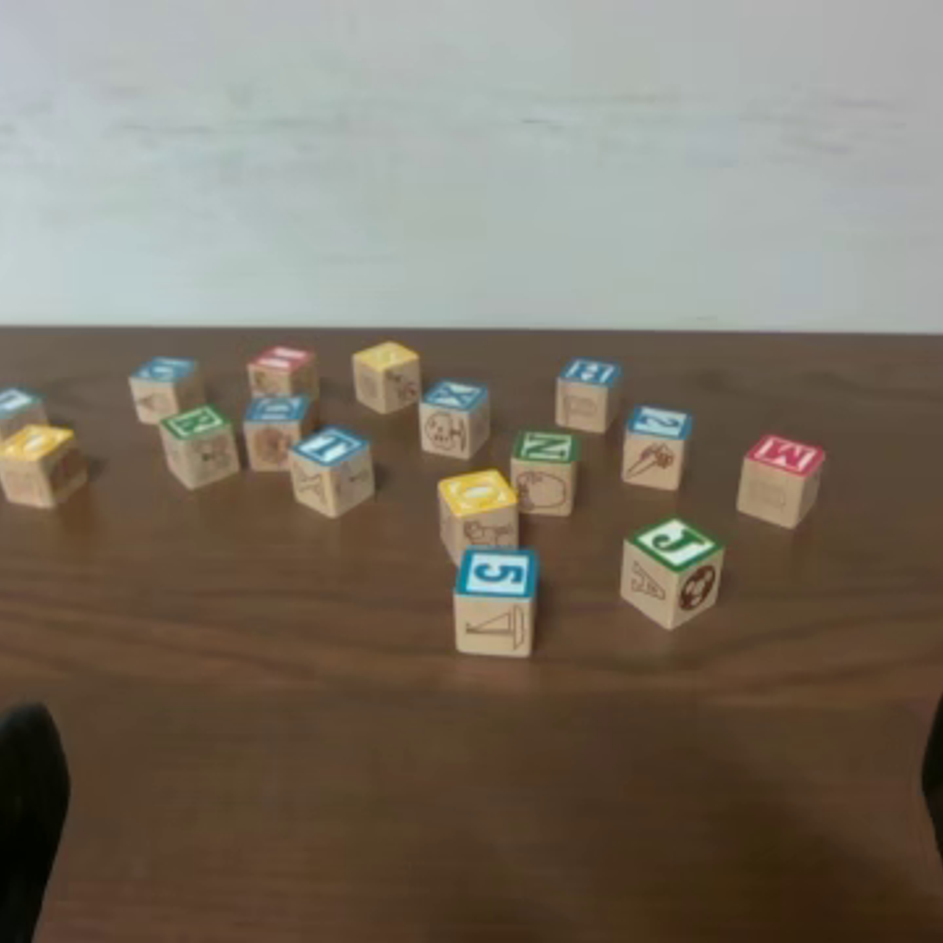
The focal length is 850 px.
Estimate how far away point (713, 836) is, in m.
0.269
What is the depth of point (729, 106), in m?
0.531
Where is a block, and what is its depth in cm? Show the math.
Position in the image: (671, 559)
Edges: (671, 519), (671, 627)
Span in the image = 627 − 519 = 108 px
Actual span ≈ 4.4 cm
Depth = focal length × actual span ÷ span in the image = 850 × 4.4 ÷ 108 = 34.6 cm
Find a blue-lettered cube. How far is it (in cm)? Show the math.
Position in the image: (454, 420)
Edges: (454, 381), (454, 457)
Span in the image = 457 − 381 = 76 px
Actual span ≈ 4.1 cm
Depth = focal length × actual span ÷ span in the image = 850 × 4.1 ÷ 76 = 45.9 cm
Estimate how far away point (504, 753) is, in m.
0.299
